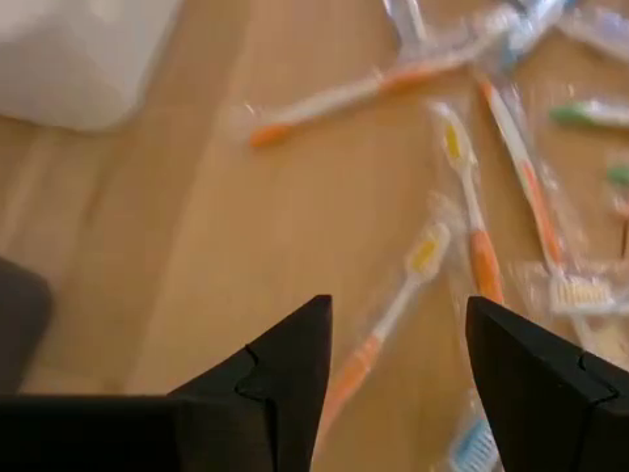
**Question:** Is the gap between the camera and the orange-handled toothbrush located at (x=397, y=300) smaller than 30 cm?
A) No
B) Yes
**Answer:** B)

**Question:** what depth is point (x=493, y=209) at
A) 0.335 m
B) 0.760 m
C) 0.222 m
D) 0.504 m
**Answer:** C)

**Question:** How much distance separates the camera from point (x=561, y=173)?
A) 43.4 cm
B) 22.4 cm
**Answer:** B)

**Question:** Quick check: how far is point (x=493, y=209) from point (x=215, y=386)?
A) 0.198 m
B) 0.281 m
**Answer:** A)

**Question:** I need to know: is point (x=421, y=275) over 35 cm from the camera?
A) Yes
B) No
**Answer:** B)

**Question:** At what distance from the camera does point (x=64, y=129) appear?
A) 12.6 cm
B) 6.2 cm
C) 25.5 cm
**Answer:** C)

